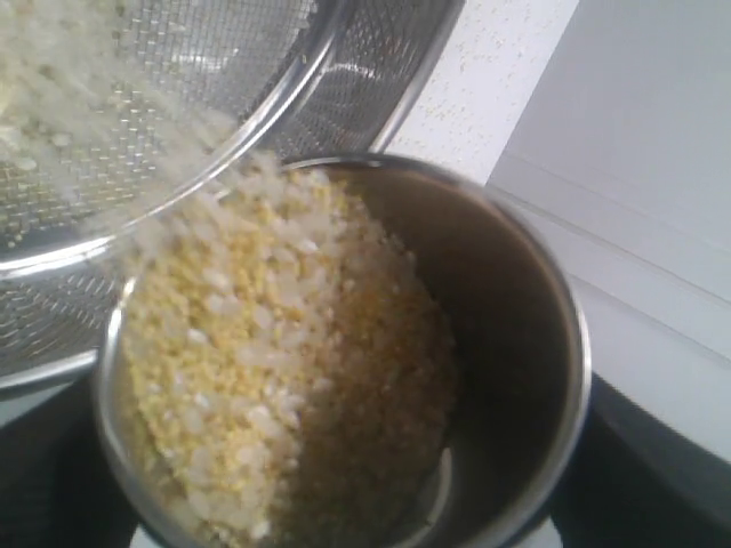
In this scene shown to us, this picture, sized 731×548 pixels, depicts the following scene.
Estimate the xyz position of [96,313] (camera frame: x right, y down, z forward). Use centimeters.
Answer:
(-6.7, 1.6, 14.2)

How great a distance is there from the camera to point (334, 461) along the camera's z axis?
74mm

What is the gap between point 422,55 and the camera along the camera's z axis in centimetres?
18.6

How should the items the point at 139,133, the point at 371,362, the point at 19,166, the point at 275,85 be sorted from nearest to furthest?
the point at 371,362, the point at 19,166, the point at 139,133, the point at 275,85

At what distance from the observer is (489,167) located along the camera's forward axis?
0.479 m

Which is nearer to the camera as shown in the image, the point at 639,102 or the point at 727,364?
the point at 639,102

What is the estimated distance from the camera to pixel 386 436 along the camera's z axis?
8.0 cm

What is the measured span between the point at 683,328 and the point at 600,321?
95 mm

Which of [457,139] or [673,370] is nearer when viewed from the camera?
[457,139]

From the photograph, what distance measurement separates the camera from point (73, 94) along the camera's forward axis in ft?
0.515

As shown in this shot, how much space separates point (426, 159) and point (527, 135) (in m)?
0.391

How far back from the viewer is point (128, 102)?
0.171m

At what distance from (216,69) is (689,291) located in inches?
26.19

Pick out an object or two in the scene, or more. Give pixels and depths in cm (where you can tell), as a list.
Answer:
- small steel cup [514,331]
- sieve [206,81]: 19.0 cm

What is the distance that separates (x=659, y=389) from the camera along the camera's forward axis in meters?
0.726

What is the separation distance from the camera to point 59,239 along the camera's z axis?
0.154m

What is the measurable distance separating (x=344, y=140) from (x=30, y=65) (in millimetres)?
93

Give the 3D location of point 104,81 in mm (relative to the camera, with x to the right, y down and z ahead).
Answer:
(-74, -48, 163)
